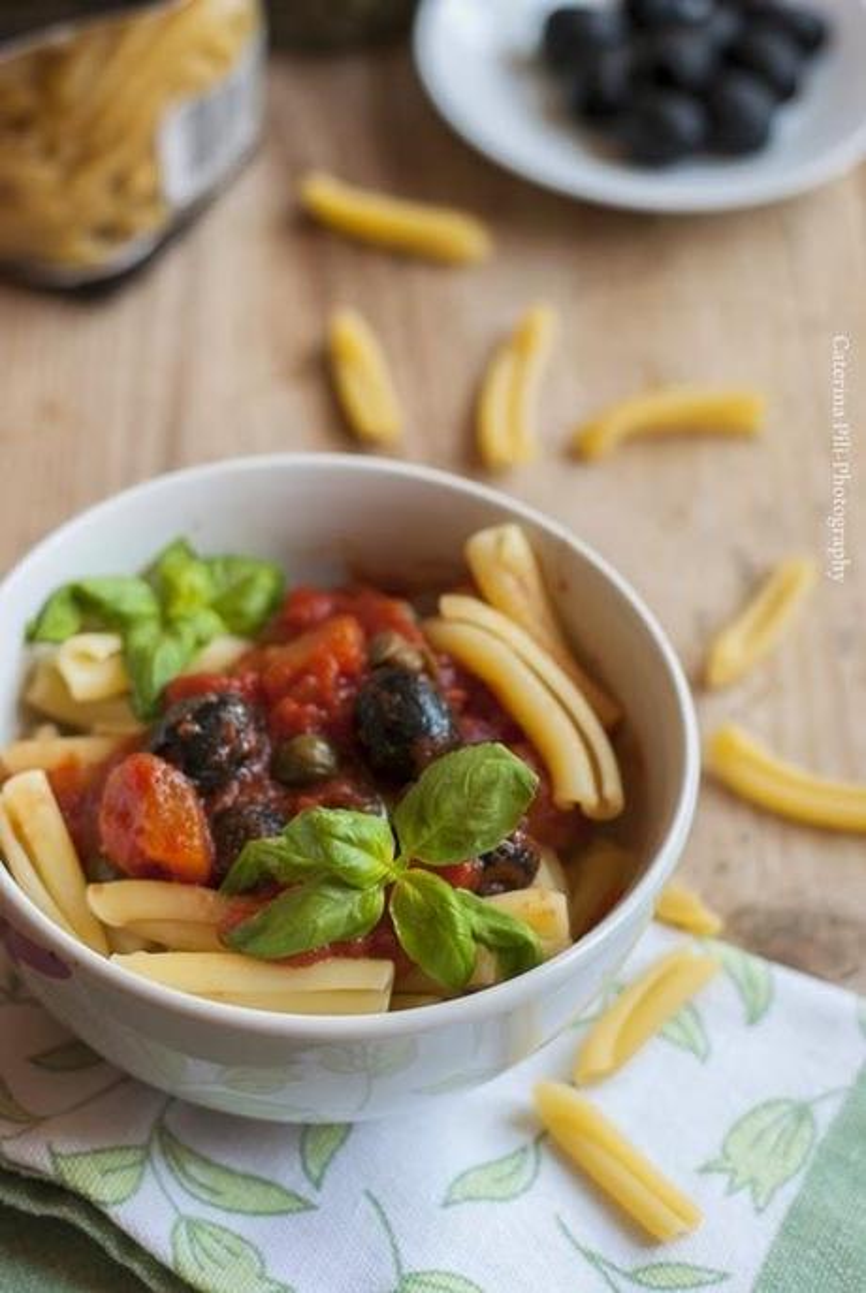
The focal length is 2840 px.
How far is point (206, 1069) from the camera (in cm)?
46.2
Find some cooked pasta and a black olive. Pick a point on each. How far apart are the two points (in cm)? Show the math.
Cooked pasta: at (554, 686), depth ≈ 50.9 cm
Black olive: at (209, 738), depth ≈ 48.5 cm
Difference in the image plane ≈ 6.0 cm
Depth difference = 50.9 - 48.5 = 2.4 cm
Total distance = sqrt(difference in the image plane^2 + depth difference^2) = sqrt(6.0^2 + 2.4^2) = 6.5 cm
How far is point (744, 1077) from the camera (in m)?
0.507
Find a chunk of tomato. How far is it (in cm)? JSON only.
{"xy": [155, 821], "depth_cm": 47.4}
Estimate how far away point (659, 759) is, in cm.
50.4
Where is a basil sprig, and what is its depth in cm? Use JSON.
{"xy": [384, 861], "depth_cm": 46.0}
